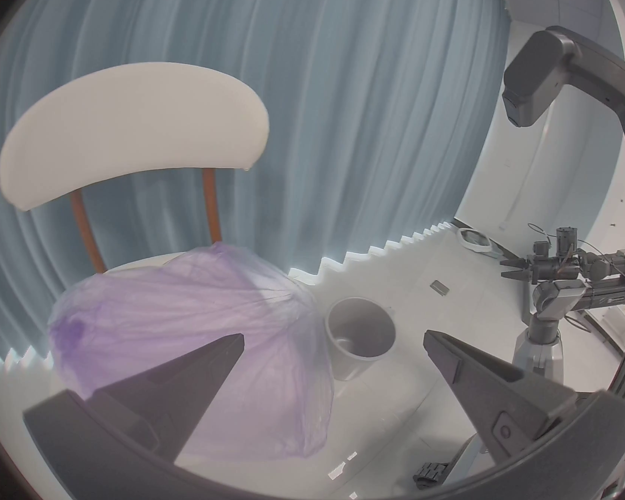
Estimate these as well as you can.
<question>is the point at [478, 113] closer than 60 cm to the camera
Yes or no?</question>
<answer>no</answer>
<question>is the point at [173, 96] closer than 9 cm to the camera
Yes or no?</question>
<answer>no</answer>
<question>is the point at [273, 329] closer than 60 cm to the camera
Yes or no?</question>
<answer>yes</answer>
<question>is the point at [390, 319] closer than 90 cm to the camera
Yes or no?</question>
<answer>yes</answer>
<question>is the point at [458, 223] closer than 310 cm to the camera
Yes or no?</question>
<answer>yes</answer>
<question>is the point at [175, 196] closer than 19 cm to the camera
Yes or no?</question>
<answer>no</answer>
